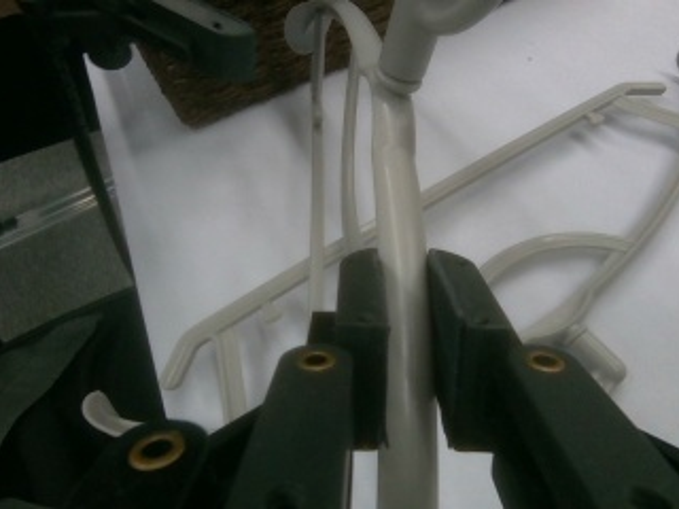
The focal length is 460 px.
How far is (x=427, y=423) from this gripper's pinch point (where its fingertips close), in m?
0.036

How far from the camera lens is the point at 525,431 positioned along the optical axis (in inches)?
2.38

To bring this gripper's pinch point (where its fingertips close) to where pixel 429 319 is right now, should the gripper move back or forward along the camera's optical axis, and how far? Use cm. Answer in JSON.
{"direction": "back", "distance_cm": 2.5}

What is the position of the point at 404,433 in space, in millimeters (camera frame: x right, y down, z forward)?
(12, 32, 81)

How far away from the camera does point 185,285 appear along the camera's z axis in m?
0.273

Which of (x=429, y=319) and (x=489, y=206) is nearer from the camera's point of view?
(x=429, y=319)

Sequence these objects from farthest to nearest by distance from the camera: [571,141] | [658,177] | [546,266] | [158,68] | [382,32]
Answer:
[382,32] → [158,68] → [571,141] → [658,177] → [546,266]

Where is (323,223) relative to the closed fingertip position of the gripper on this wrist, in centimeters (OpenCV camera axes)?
(-2.3, -2.7, 16.9)

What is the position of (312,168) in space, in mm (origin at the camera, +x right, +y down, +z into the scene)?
(-17, -56, 305)

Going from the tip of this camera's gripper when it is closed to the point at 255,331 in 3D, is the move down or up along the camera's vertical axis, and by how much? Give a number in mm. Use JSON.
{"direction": "down", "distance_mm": 33}

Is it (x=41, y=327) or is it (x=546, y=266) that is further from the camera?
(x=41, y=327)

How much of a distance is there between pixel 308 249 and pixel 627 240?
0.567 feet

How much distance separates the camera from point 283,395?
2.45 inches

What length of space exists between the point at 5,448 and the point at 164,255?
0.479 ft

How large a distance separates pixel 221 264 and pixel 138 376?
118 mm

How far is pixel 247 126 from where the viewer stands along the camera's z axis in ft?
1.136

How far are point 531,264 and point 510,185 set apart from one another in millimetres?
57

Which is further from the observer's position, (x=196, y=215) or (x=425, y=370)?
(x=196, y=215)

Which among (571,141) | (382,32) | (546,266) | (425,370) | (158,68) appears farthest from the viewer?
(382,32)

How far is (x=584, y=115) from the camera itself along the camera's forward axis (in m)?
0.287

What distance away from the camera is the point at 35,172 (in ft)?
4.253

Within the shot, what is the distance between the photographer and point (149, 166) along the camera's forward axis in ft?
1.107

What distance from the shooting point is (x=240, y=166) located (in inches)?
12.69

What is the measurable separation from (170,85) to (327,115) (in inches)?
4.37

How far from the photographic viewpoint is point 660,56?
318 mm

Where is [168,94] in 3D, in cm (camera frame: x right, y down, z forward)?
(-12.2, -11.5, 33.5)

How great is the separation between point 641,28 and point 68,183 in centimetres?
131.4
